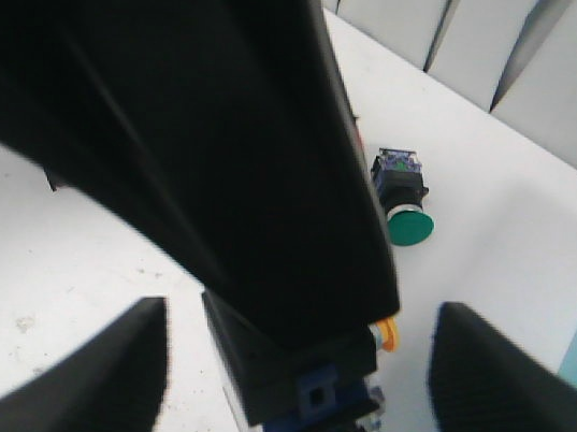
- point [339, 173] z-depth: 76 mm
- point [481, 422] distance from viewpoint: 88 mm
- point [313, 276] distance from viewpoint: 88 mm
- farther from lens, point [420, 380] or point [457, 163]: point [457, 163]
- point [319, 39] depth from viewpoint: 65 mm
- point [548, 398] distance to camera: 75 mm
